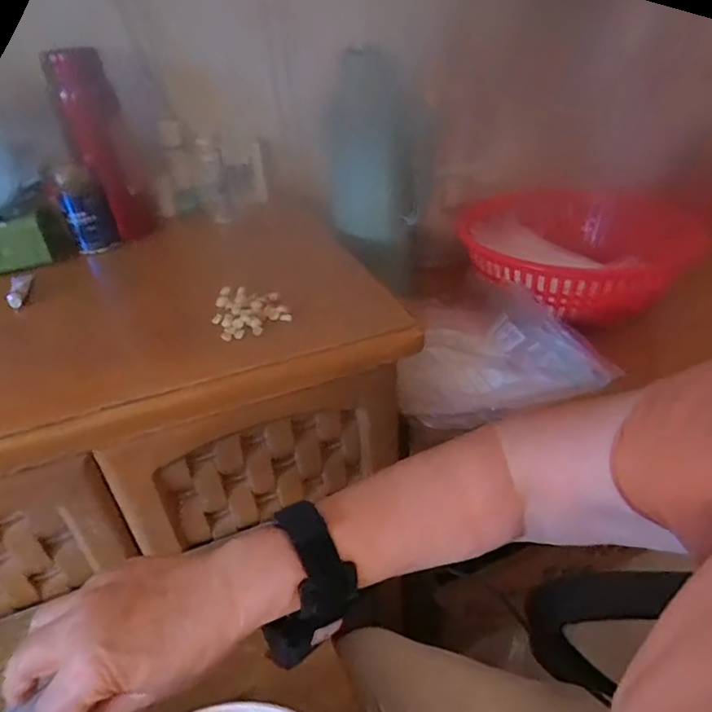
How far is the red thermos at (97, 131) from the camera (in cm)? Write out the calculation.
Opposite edges: (65, 47), (135, 239)
Actual span across the view: about 28.3 cm
Span in the image = sqrt((135 - 65)^2 + (239 - 47)^2) = 204 px
Focal length: about 510 px
Distance from the camera = focal length * actual span / span in the image = 510 * 28.3 / 204 = 70.8 cm
